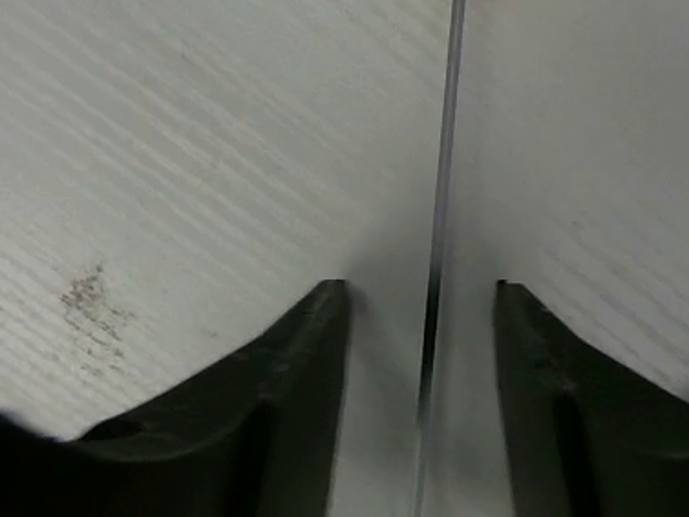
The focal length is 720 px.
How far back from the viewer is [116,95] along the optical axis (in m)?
0.151

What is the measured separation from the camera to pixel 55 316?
0.527 ft

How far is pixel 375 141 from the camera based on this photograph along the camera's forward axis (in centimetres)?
14.6

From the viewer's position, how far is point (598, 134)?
141 mm

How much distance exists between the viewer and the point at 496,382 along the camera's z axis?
0.500ft

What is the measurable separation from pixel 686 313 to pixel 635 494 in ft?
0.363

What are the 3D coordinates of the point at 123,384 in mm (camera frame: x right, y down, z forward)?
(-47, 27, 162)

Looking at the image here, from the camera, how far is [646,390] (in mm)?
85

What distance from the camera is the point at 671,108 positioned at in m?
0.138

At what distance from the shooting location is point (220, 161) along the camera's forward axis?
0.151m

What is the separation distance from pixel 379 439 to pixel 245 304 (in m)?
0.040

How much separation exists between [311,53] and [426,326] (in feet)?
0.200

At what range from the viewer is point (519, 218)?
0.146 meters

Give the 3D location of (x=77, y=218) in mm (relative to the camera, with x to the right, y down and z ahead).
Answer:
(-55, -9, 156)

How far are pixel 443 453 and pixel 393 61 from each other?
0.083 m

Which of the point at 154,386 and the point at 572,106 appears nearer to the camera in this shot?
the point at 572,106

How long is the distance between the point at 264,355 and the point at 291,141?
0.191 ft

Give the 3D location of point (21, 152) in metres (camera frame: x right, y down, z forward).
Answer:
(-0.067, -0.022, 0.155)

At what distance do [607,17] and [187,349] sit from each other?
11.1cm
